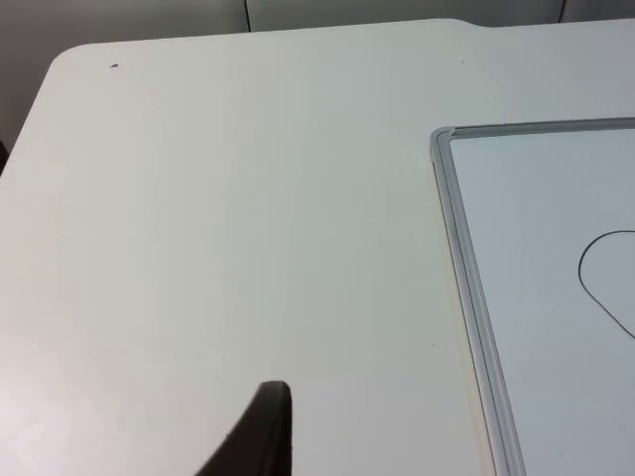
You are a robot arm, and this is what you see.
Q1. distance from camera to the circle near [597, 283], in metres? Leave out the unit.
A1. 0.462

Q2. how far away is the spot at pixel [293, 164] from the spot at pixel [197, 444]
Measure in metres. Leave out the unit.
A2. 0.281

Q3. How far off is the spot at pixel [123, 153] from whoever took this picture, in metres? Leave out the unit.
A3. 0.607

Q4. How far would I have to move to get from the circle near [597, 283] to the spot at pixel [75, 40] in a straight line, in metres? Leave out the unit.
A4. 0.706

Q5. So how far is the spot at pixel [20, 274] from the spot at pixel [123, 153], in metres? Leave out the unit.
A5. 0.160

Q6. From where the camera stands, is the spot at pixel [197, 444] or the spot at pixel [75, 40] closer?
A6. spot at pixel [197, 444]

